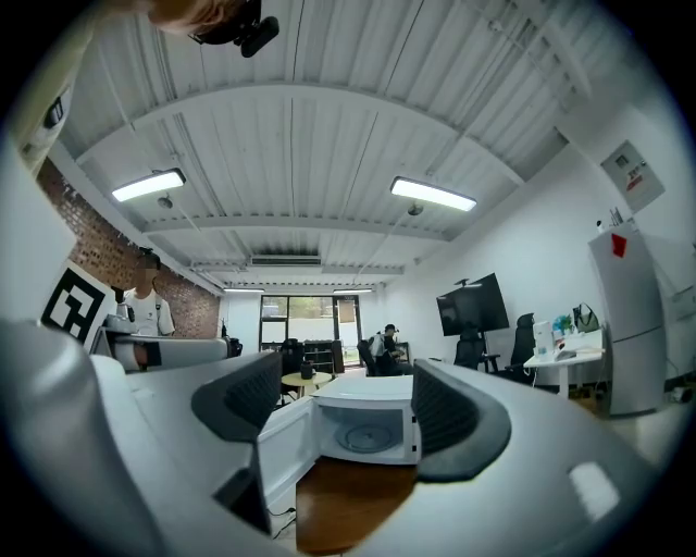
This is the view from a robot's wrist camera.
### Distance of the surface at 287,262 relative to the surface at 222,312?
That's roughly 3.0 m.

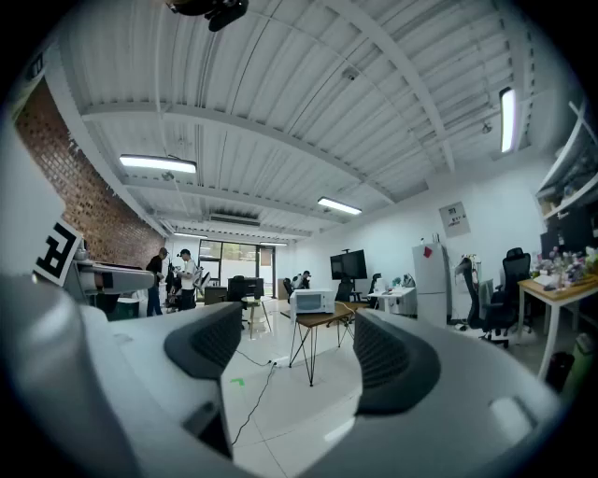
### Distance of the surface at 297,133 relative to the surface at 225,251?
That's roughly 4.8 m.

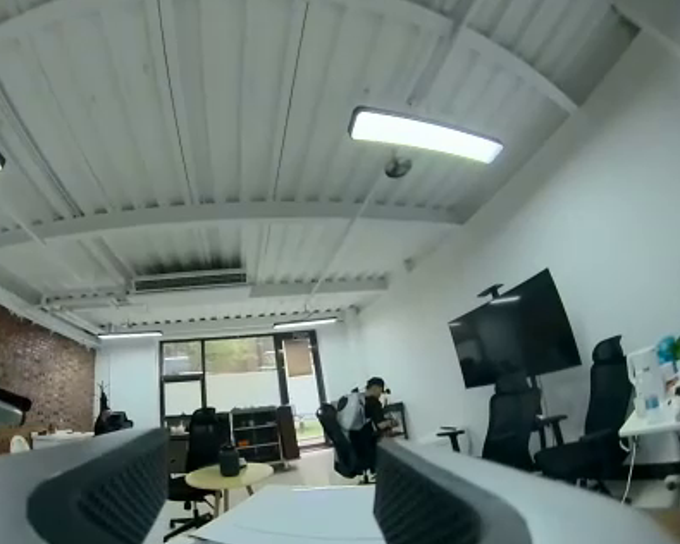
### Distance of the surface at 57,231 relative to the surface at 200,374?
That's roughly 3.1 m.

